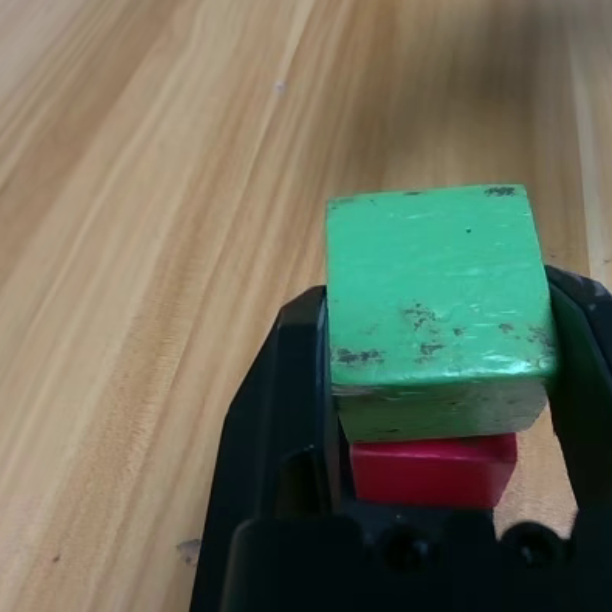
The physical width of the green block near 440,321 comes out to 4.0 centimetres.
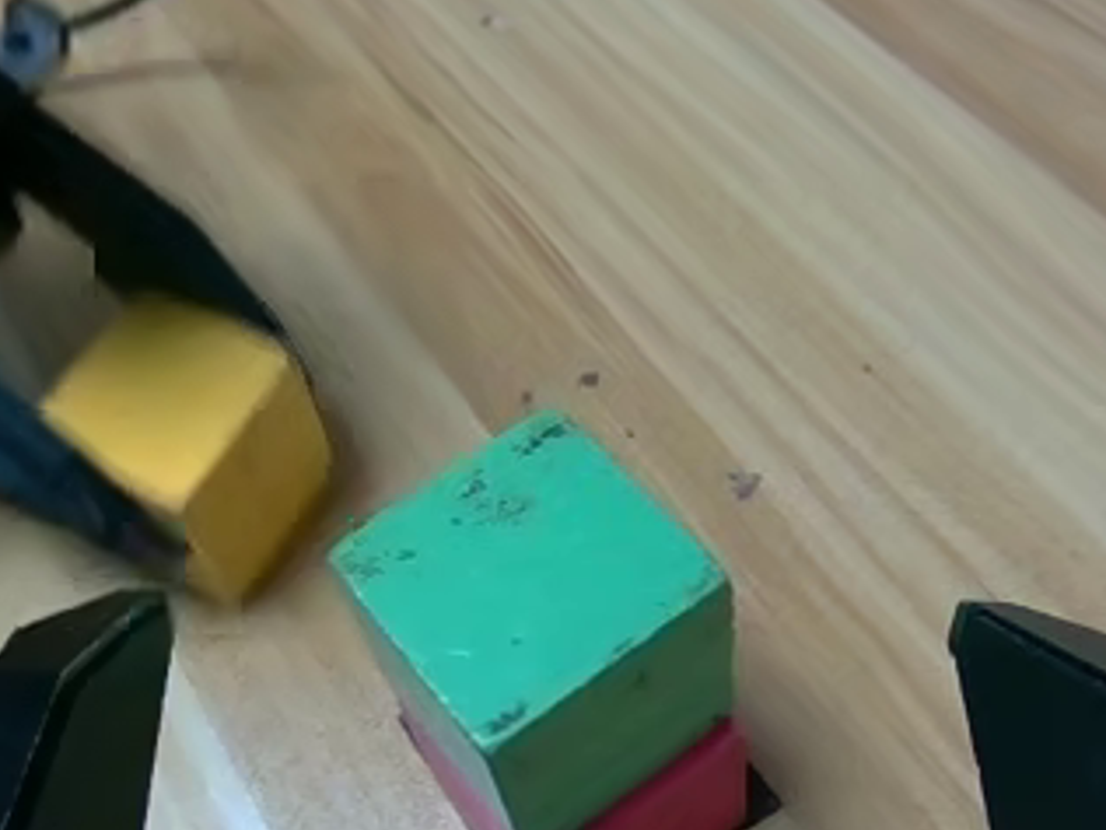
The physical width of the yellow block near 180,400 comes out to 5.6 centimetres.
